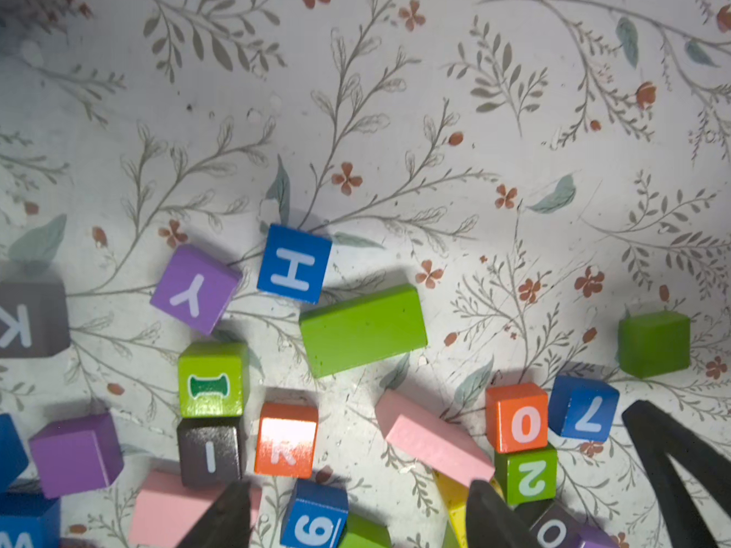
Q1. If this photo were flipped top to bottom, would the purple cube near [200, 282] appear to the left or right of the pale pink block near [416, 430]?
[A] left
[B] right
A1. [A] left

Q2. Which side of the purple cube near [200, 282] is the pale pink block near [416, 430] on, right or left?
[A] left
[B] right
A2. [B] right

